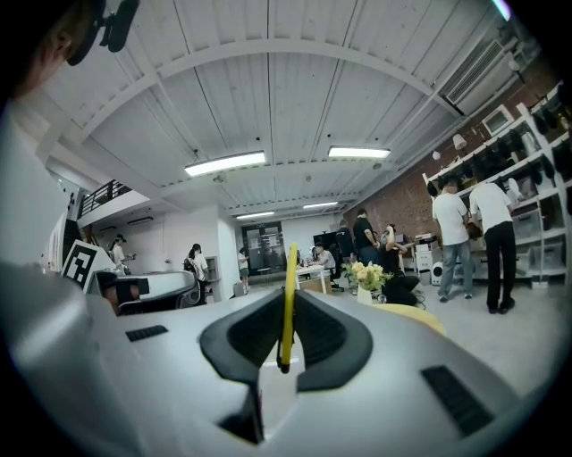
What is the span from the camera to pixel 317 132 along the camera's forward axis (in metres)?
1.911

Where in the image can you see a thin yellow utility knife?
(290, 264)

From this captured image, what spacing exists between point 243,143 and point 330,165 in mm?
1845

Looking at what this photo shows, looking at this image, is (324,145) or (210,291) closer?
(324,145)

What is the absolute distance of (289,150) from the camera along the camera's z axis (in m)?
2.254

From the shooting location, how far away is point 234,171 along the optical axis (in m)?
2.531

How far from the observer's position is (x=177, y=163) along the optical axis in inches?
73.60

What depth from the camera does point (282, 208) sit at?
4754mm

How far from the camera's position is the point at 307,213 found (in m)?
5.267

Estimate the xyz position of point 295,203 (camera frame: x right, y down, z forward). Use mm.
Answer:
(210, -721, 4634)

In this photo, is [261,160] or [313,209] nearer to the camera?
[261,160]

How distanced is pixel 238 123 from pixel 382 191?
13.864 feet

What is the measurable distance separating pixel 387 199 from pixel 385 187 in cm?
36.1

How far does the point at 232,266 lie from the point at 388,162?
18.416 ft

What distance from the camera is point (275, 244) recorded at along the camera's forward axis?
5108 mm

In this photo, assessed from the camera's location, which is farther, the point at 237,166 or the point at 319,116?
the point at 237,166

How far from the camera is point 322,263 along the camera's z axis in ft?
9.697

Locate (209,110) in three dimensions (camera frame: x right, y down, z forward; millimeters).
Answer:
(-985, -1403, 1202)
